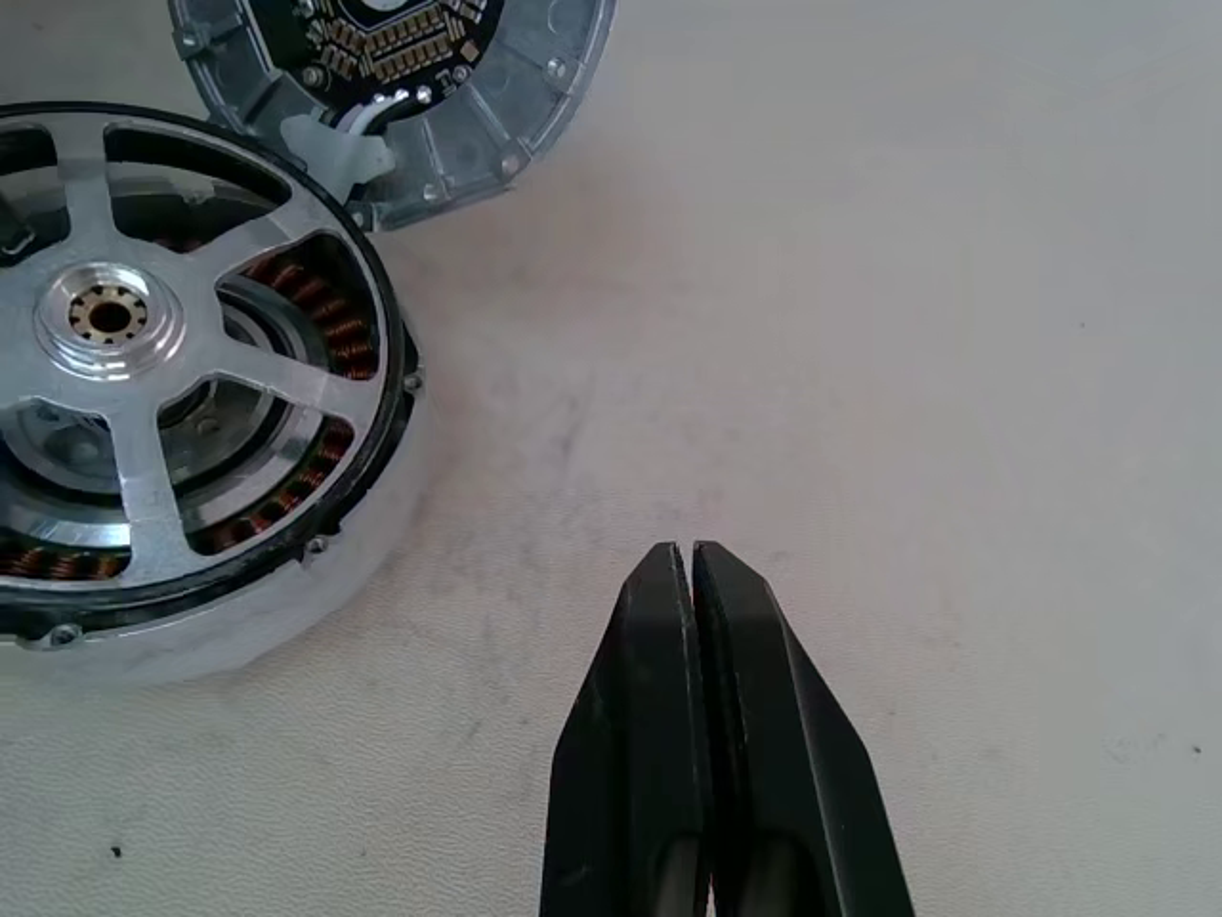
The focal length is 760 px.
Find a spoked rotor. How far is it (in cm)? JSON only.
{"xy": [172, 363], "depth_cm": 11.0}
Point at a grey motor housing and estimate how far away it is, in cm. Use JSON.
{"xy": [289, 593], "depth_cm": 11.4}
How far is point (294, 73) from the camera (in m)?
0.132
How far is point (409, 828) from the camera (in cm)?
11.8
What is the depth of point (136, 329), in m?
0.109
